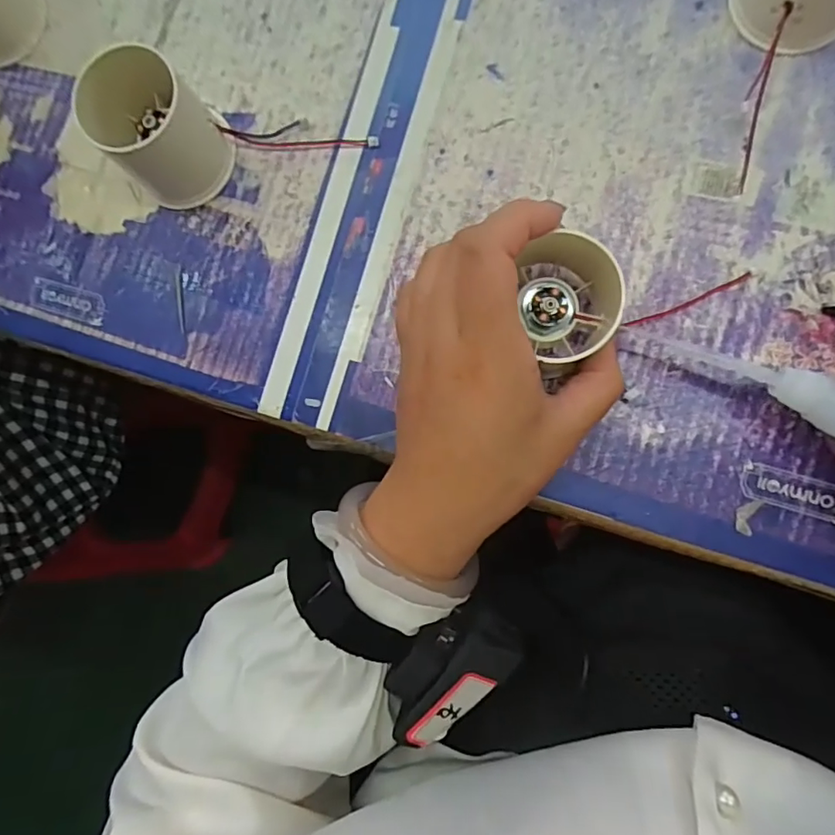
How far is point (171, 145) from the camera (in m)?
0.24
